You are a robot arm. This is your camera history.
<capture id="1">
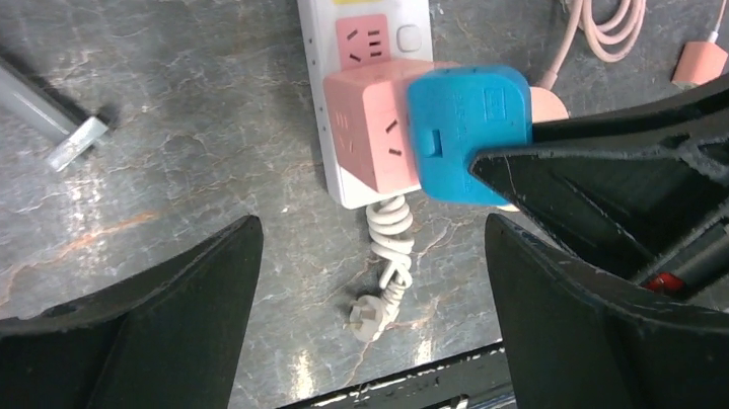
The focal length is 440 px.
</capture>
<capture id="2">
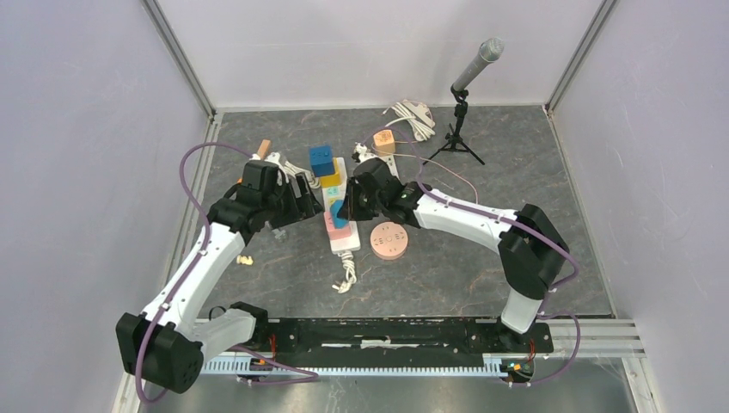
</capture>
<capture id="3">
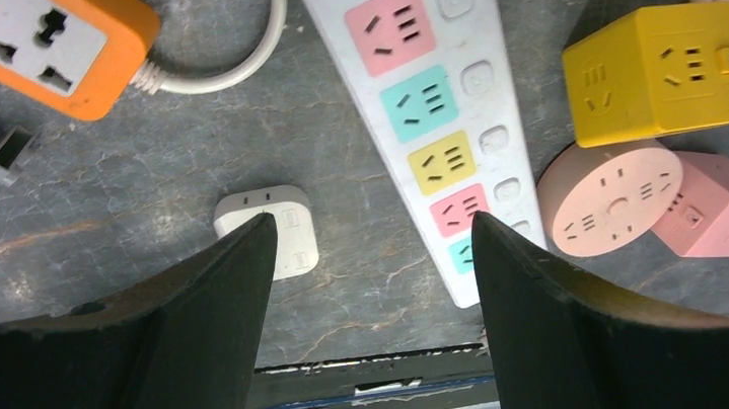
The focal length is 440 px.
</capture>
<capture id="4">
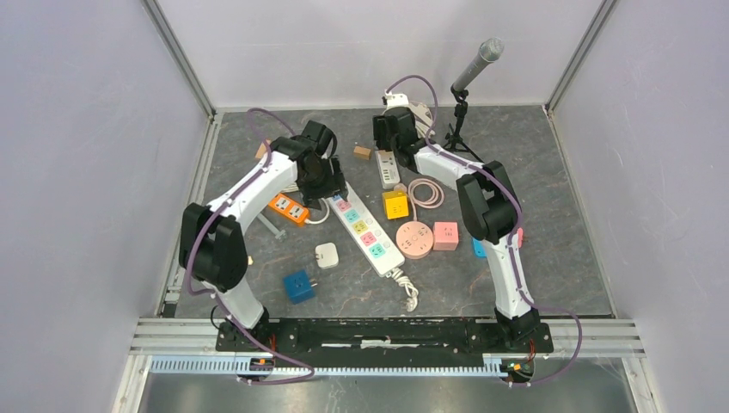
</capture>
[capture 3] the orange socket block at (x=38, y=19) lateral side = Left.
